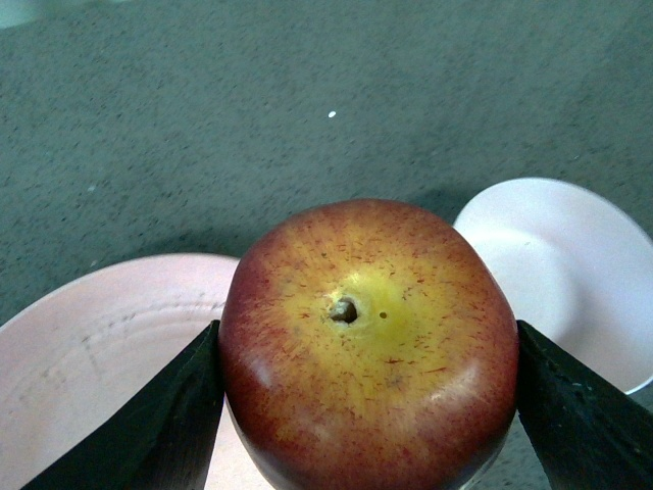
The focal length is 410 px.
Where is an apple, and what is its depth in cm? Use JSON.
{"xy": [368, 341], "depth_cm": 7.7}
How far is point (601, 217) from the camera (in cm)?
23.3
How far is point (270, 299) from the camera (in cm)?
8.3
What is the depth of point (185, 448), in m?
0.08
